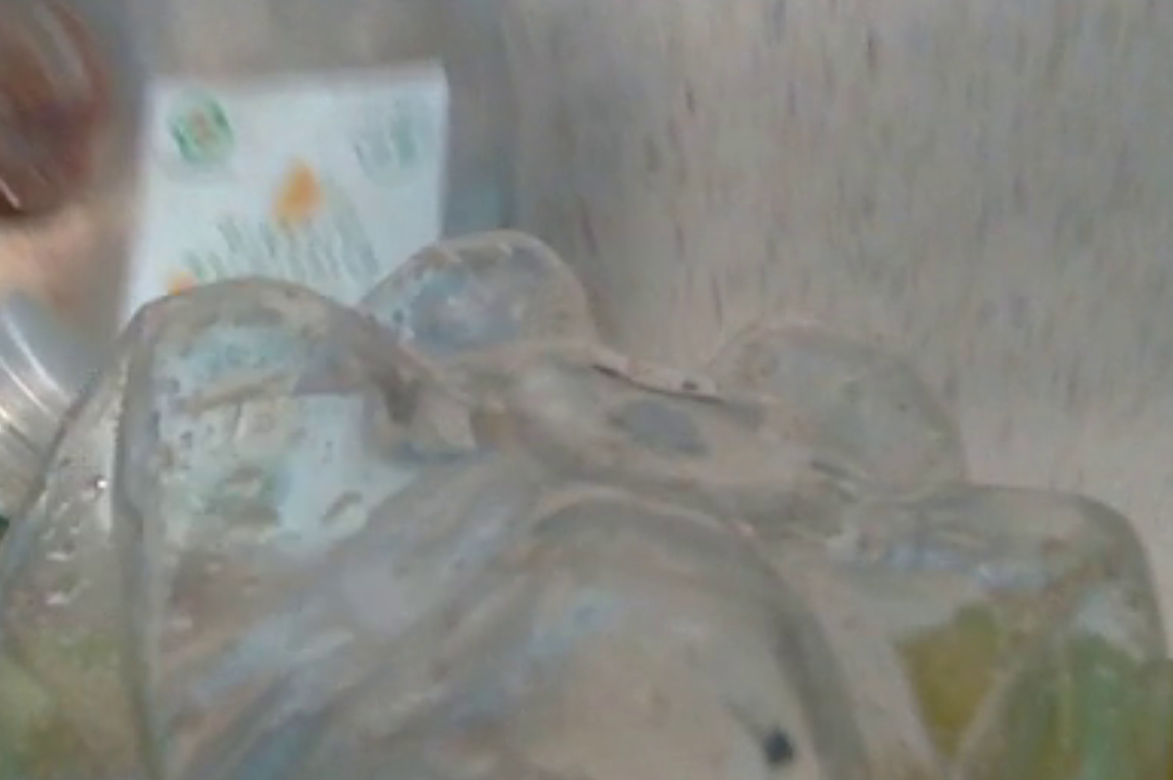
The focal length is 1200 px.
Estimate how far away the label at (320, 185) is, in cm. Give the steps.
True span ≈ 5.9 cm
Edge pixels: (144, 191), (443, 182)
Span in pixels = sqrt((443 - 144)^2 + (191 - 182)^2) = 299 px
Distance from the camera = focal length * true span / span in pixels = 1200 * 5.9 / 299 = 23.7 cm
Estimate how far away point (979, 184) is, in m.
0.251
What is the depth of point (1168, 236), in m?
0.240
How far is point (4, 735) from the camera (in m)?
0.070
